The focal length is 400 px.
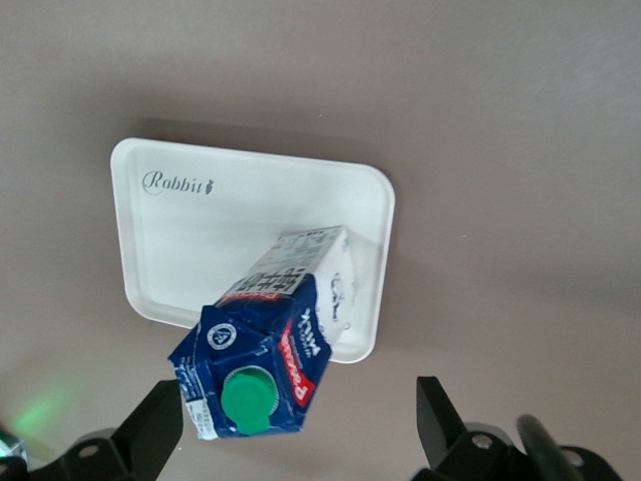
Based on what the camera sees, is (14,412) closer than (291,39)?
No

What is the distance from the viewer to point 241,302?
263 mm

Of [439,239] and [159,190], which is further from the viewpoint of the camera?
[159,190]

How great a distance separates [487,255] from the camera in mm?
372

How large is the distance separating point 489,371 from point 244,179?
1.056 ft

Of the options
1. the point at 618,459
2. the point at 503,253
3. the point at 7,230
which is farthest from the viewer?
the point at 7,230

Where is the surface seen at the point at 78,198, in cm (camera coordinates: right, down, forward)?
(-28.6, -5.0, 47.4)

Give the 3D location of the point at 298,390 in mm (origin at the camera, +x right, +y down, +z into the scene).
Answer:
(-14, 97, 259)

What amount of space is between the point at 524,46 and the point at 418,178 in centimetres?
13.1

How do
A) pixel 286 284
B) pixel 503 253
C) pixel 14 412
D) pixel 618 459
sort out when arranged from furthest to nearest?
1. pixel 14 412
2. pixel 618 459
3. pixel 503 253
4. pixel 286 284

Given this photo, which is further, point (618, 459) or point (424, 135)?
point (618, 459)

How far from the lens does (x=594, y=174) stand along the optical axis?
32.6 centimetres

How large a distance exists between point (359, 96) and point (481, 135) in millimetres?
111

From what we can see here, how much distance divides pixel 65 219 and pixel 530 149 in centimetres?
51.7

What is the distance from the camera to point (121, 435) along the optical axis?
0.12 meters

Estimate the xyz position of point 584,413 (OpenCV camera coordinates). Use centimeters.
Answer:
(27.0, 17.7, 40.1)

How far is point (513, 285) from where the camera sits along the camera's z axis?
0.38 metres

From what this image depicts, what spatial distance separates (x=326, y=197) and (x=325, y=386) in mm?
232

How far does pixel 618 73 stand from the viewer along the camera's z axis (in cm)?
29.9

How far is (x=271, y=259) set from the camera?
348mm

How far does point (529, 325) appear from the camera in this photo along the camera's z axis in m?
0.38

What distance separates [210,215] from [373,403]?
0.28 m

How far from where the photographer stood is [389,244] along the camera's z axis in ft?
1.29
